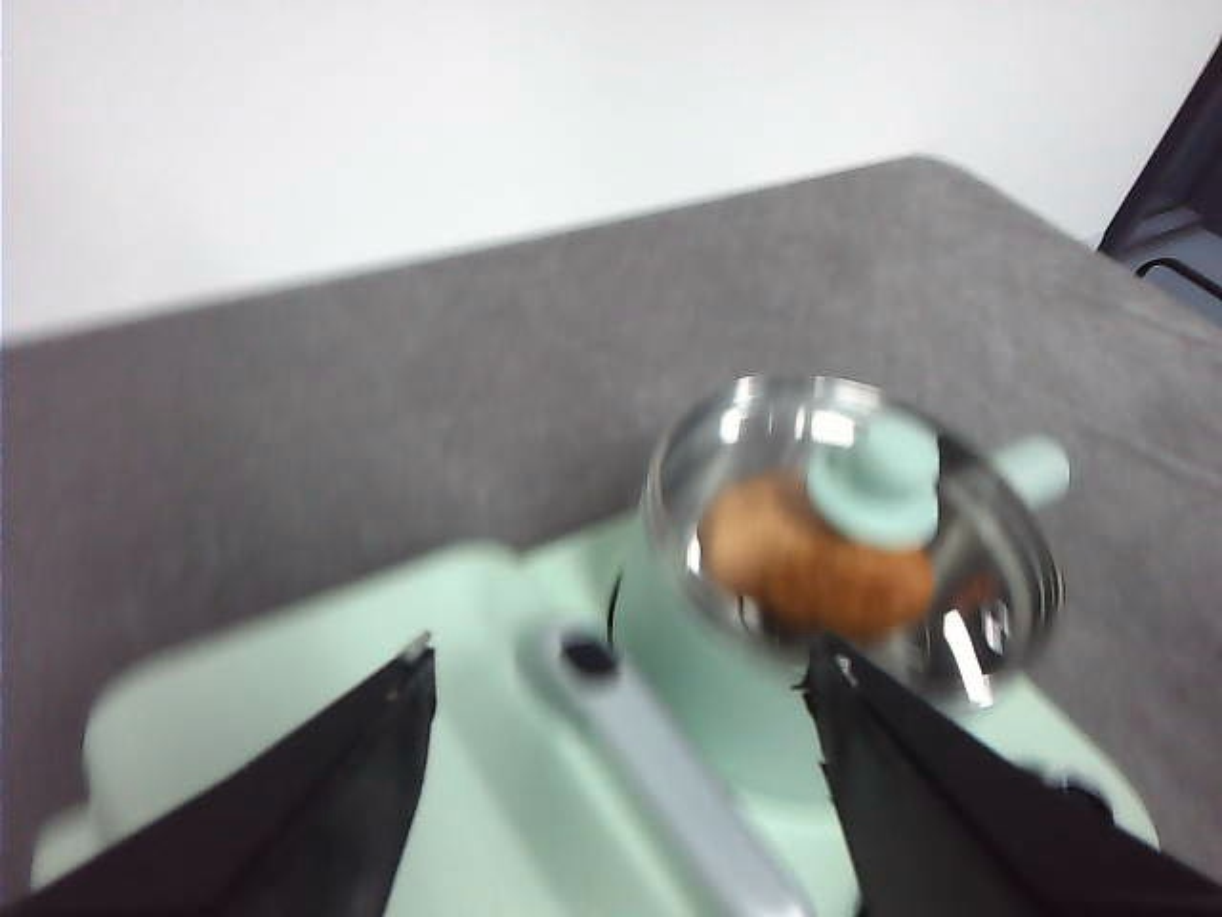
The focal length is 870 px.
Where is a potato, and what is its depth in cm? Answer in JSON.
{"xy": [814, 558], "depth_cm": 33.0}
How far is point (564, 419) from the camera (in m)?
0.550
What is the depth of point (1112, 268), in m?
0.839
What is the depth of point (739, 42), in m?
0.699
